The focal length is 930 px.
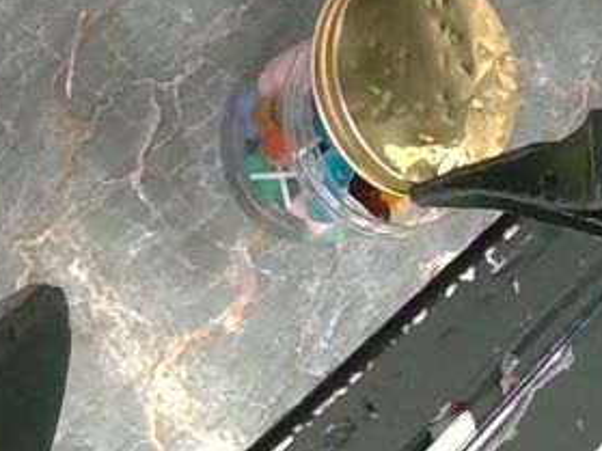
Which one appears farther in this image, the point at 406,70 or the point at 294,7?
the point at 294,7

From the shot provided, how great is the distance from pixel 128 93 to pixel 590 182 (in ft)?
0.620

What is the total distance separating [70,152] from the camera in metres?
0.337

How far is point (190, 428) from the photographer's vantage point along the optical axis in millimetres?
350

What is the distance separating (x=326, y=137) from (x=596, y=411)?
0.225 metres

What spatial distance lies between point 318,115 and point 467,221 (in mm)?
134

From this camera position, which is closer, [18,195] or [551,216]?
[551,216]

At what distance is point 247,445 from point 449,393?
0.099 metres

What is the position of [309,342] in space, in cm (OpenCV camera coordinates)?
(0.4, 4.7, 37.8)

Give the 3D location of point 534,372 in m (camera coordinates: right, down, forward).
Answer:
(0.108, 0.068, 0.431)

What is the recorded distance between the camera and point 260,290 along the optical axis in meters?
0.369

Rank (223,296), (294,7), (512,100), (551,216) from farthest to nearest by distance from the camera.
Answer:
(294,7)
(223,296)
(512,100)
(551,216)

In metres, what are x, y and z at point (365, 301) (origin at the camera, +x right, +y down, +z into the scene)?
(0.028, 0.031, 0.393)

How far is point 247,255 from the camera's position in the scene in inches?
14.47

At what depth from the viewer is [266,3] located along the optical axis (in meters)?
0.382

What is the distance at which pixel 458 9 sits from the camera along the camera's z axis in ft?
1.083

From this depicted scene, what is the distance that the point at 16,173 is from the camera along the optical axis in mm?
327

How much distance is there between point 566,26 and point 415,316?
17.5 centimetres

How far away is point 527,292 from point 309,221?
0.457 feet

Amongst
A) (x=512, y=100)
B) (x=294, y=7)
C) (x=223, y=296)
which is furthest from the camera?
(x=294, y=7)

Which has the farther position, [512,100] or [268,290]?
[268,290]

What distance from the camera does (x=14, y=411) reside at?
0.127 m

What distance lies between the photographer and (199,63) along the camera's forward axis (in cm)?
36.5
